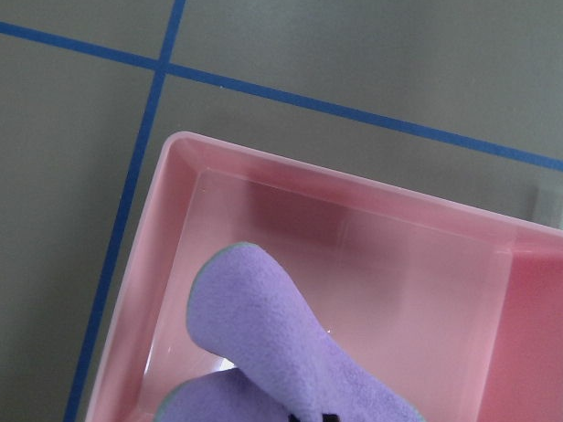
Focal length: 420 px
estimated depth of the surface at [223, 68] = 15.4 in
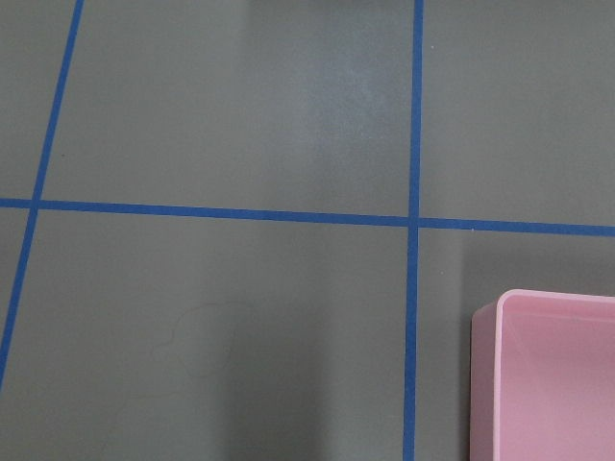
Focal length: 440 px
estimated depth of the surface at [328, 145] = 18.5 in
